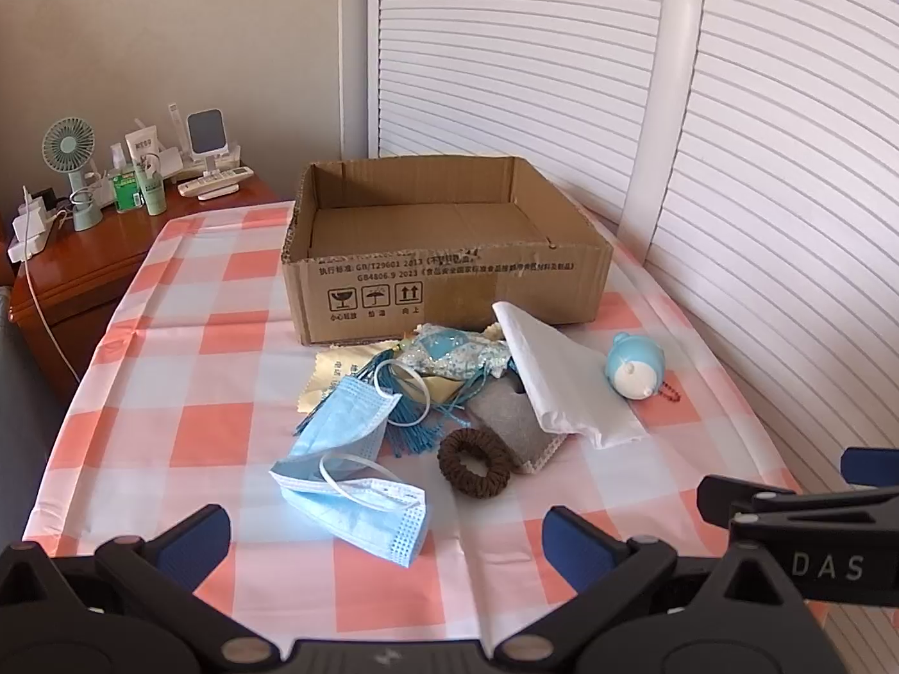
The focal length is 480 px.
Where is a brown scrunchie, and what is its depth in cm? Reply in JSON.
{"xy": [483, 444], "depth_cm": 28.6}
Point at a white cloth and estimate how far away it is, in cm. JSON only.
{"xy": [572, 397], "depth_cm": 28.6}
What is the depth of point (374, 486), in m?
0.234
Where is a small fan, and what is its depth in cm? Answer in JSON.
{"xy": [70, 137], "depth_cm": 60.2}
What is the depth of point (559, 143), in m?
0.597
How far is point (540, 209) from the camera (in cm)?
46.6
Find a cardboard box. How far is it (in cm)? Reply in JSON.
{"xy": [372, 265], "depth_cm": 32.2}
